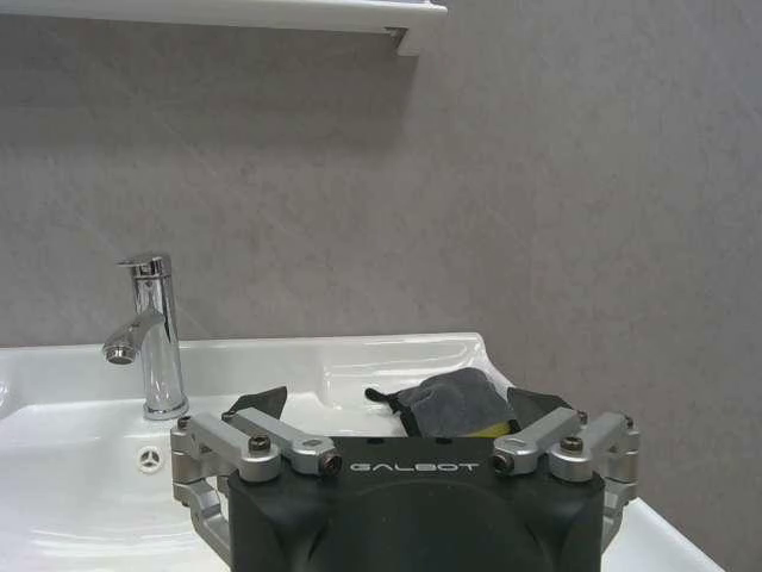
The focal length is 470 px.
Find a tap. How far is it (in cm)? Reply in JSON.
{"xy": [151, 283], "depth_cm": 49.9}
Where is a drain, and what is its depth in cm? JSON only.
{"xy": [149, 458], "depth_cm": 49.2}
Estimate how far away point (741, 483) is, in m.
0.758
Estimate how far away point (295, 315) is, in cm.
61.7
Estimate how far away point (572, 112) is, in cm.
62.4
